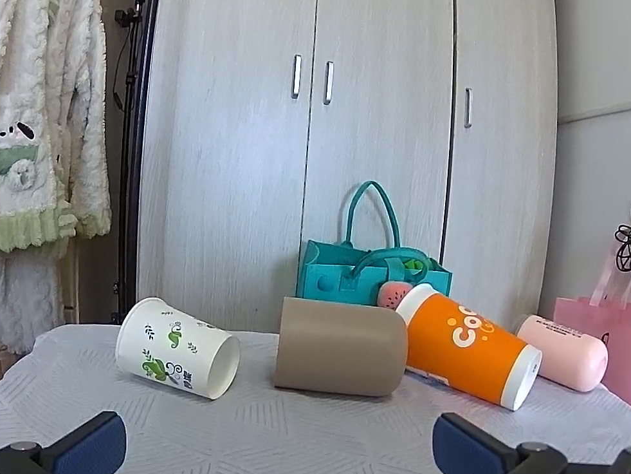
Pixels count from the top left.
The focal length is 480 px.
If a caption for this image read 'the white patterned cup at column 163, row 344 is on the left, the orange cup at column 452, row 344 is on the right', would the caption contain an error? no
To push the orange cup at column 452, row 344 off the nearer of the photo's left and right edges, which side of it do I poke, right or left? left
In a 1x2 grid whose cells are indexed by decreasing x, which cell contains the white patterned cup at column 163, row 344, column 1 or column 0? column 1
